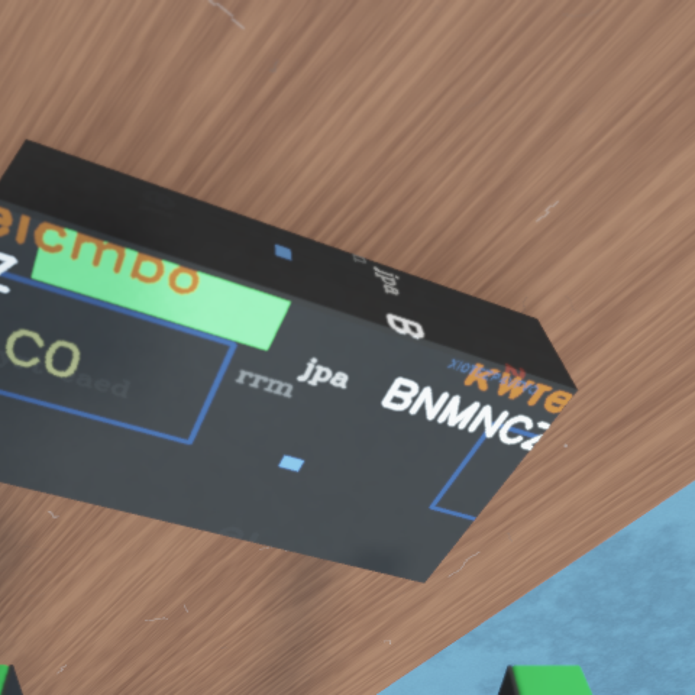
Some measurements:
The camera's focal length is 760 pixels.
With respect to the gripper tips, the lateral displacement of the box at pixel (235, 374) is 0.5 centimetres to the left.
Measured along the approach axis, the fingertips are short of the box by 4.6 centimetres.
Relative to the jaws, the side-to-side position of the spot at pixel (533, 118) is 4.8 centimetres to the right.
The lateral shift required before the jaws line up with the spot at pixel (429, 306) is 3.1 centimetres to the right.
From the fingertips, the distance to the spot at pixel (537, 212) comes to 9.7 centimetres.
